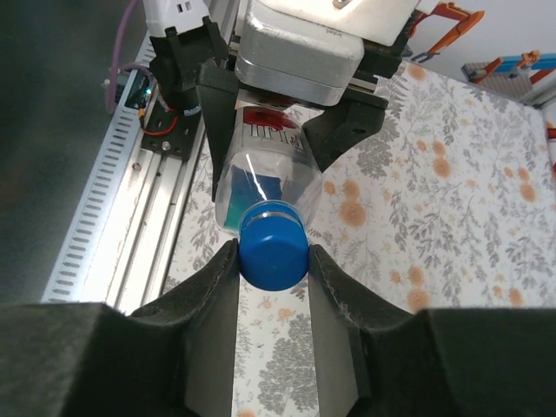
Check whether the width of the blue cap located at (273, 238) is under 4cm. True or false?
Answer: True.
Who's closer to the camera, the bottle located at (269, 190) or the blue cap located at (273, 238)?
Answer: The blue cap.
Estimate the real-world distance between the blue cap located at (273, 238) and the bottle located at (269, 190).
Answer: About 4.6cm.
